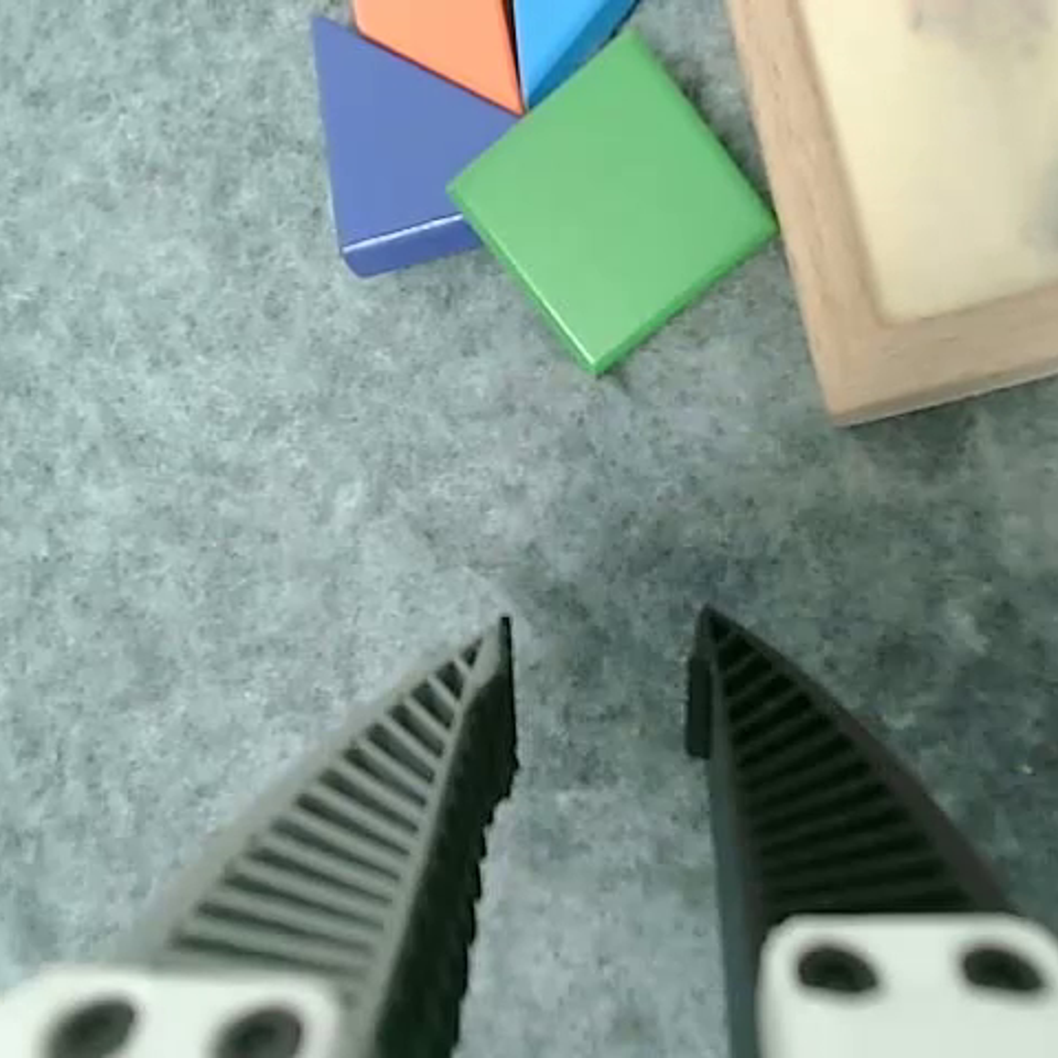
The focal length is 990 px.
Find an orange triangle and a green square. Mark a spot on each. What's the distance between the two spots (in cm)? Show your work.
Orange triangle: pixel (457, 38), depth ~ 16.1 cm
Green square: pixel (609, 199), depth ~ 14.2 cm
Gap across the image ~ 4.0 cm
Depth gap = 16.1 - 14.2 = 1.9 cm
Total distance = sqrt(gap across the image**2 + depth gap**2) = sqrt(4.0**2 + 1.9**2) = 4.4 cm
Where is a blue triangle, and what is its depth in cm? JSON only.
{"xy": [404, 131], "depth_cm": 16.0}
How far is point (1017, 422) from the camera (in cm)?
13.7
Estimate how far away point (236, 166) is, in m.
0.17
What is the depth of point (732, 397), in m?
0.15
